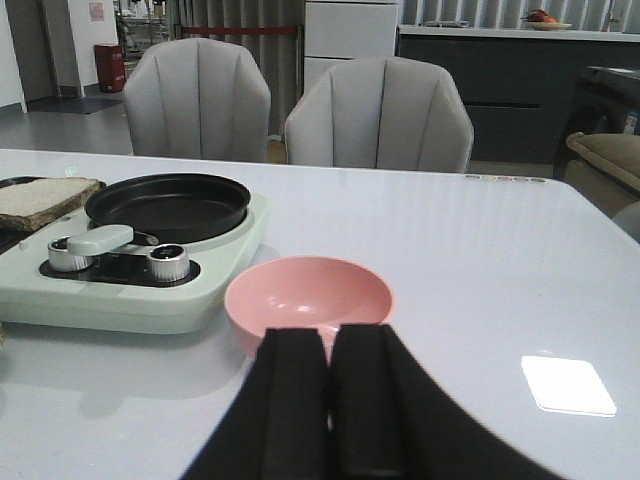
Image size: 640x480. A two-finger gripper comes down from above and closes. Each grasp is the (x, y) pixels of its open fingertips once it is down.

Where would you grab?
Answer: [[134, 272], [202, 265]]

